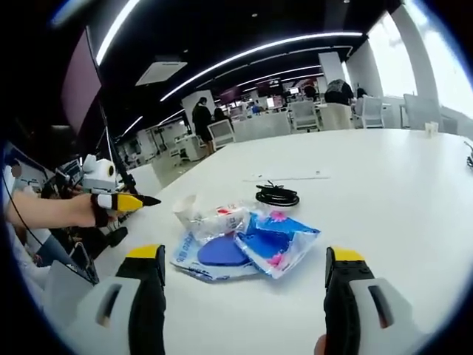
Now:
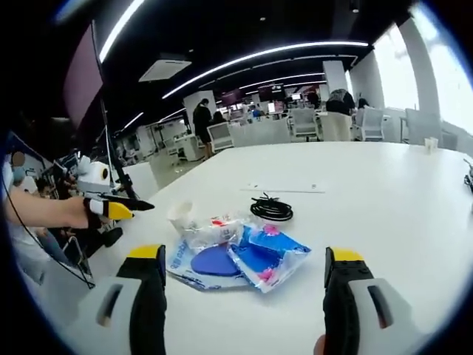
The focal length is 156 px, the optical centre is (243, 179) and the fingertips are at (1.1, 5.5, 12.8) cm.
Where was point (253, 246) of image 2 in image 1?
[260, 232]
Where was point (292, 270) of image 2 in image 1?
[303, 253]
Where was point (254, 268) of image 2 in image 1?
[263, 254]
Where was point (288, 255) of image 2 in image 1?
[298, 236]
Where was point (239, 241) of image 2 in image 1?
[246, 229]
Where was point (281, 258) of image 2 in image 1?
[290, 240]
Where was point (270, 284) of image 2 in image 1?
[280, 269]
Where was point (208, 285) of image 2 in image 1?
[216, 276]
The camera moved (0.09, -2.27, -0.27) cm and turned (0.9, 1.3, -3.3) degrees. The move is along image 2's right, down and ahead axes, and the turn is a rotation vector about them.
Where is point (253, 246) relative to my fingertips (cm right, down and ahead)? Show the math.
In image 1: (260, 232)
Lens distortion: too large to triangulate
Depth by eye ≈ 26.4 cm
Right of the camera ≈ 1.7 cm
Down from the camera ≈ 12.1 cm
From the fingertips = (right, down, depth) - fingertips = (1.7, 12.1, 26.4) - (1.1, 5.5, 12.8) = (0.6, 6.6, 13.6) cm
Between the fingers? no
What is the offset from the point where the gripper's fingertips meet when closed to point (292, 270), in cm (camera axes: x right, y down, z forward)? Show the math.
In image 1: (303, 253)
Lens distortion: too large to triangulate
Depth by eye ≈ 19.0 cm
Right of the camera ≈ 7.1 cm
Down from the camera ≈ 13.0 cm
From the fingertips = (right, down, depth) - fingertips = (7.1, 13.0, 19.0) - (1.1, 5.5, 12.8) = (6.0, 7.5, 6.2) cm
Between the fingers? no
